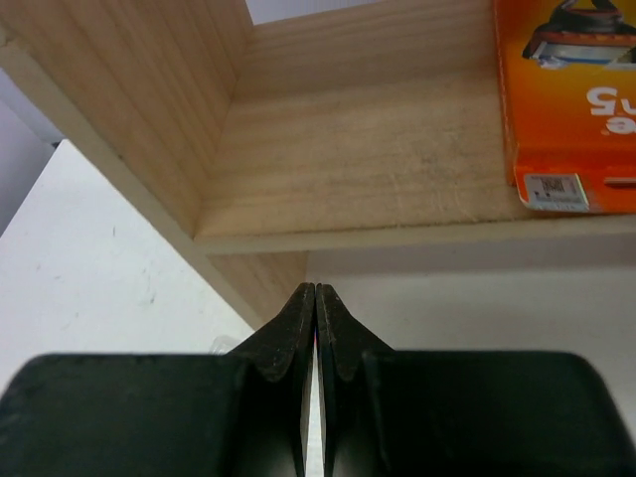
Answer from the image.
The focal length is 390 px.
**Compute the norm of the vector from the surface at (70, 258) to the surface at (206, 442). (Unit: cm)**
Best guess: 57.0 centimeters.

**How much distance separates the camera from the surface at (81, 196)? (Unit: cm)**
Looks like 57.5 centimeters.

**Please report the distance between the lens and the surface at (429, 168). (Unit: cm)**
It's about 19.3 centimeters away.

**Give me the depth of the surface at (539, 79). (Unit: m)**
About 0.180 meters from the camera.

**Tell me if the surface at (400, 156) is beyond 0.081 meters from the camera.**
yes

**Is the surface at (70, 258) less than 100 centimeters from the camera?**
yes

